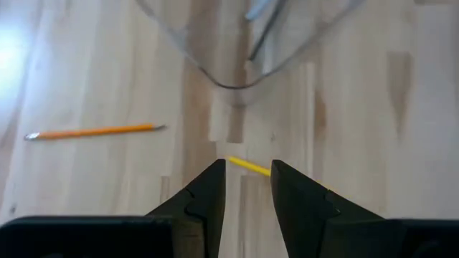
If the photo were cut vertically halfway between the yellow-orange pencil at (262, 168) and the orange pencil at (48, 135), would the orange pencil at (48, 135) be on the right or left piece?

Left

If one person said the yellow-orange pencil at (262, 168) is left of the orange pencil at (48, 135) and another said the orange pencil at (48, 135) is left of the yellow-orange pencil at (262, 168), which claim would be wrong, the second claim or the first claim?

The first claim

